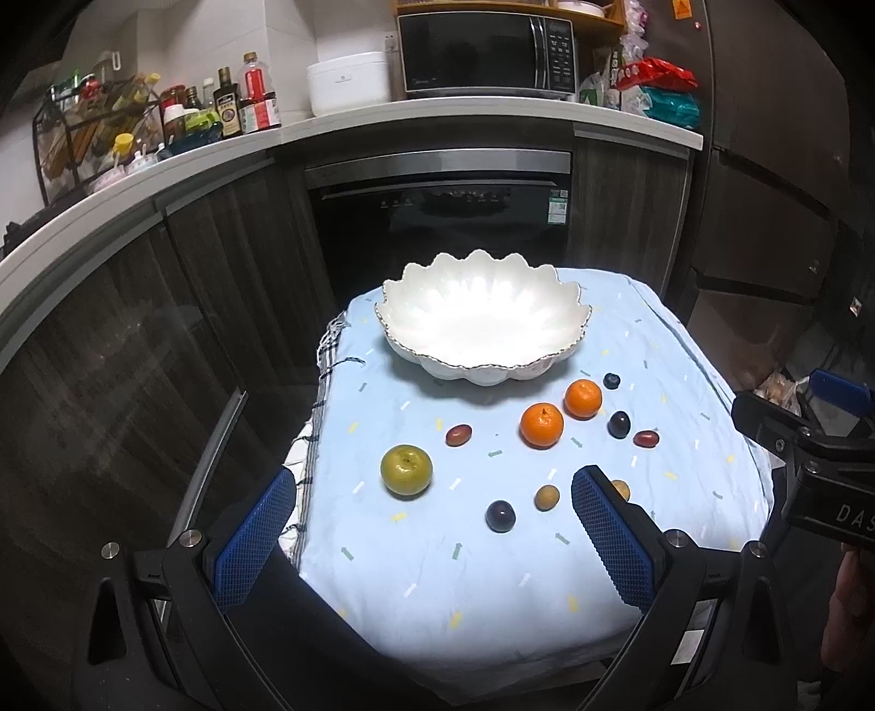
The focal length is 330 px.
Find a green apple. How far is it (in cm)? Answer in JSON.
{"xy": [406, 470], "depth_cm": 28.4}
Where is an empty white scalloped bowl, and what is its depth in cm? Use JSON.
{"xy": [539, 295], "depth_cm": 49.1}
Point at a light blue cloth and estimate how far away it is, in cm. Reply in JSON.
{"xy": [437, 590], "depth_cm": 23.5}
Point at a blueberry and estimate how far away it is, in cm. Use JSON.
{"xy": [612, 381], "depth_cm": 37.5}
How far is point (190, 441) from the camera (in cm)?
37.7
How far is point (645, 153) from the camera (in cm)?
51.7
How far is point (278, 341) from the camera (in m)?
0.644
